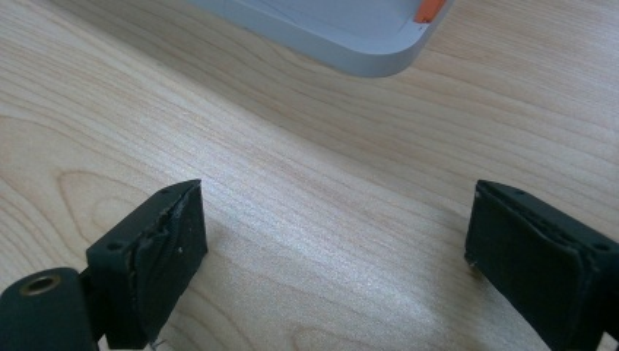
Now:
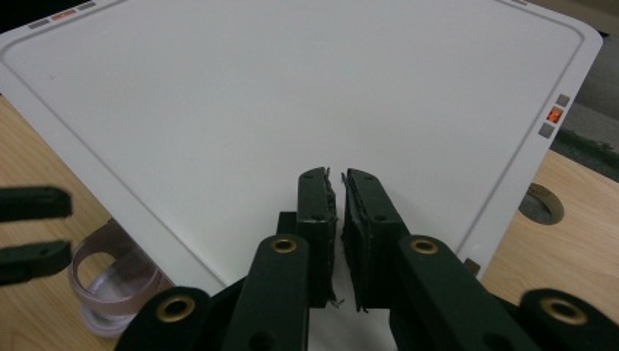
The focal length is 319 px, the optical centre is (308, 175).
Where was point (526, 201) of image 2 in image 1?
out of view
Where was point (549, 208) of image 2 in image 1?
out of view
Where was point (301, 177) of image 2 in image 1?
on the gripper
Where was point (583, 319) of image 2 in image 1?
on the gripper
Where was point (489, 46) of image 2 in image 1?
out of view
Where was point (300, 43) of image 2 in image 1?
out of view
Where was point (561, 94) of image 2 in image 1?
out of view
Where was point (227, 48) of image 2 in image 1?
out of view
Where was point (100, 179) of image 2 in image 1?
moved
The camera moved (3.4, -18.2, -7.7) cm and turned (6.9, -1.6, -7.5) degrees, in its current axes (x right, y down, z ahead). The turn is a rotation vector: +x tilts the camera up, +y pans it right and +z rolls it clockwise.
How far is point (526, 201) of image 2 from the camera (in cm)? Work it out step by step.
Same point in image 1: out of view, so can't triangulate
Depth by eye ≈ 32.0 cm
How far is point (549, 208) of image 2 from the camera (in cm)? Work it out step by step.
Same point in image 1: out of view, so can't triangulate
Depth by eye ≈ 31.5 cm
